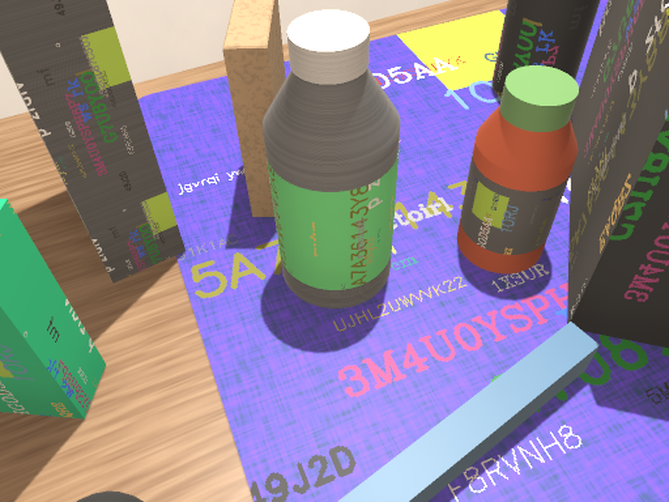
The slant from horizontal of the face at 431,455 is 0°.
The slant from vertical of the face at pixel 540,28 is 0°.
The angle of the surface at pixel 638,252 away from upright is 0°.
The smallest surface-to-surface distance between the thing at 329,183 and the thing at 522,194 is 1.5 in.
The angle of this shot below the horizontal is 49°.
